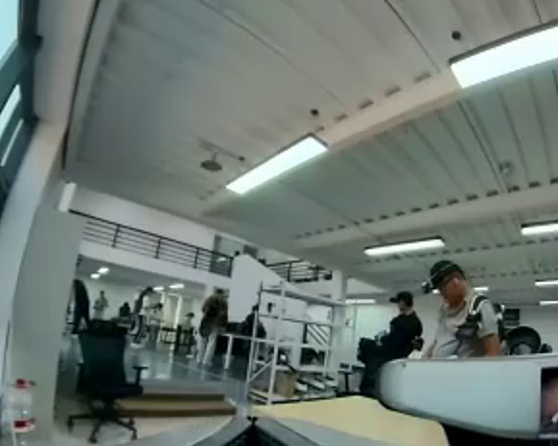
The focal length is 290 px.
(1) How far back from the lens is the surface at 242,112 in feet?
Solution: 7.8 feet
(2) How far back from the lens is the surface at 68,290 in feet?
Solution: 6.1 feet
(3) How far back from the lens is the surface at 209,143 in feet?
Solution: 9.2 feet
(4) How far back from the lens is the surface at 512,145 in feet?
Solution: 7.3 feet
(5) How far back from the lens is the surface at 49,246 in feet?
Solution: 6.1 feet
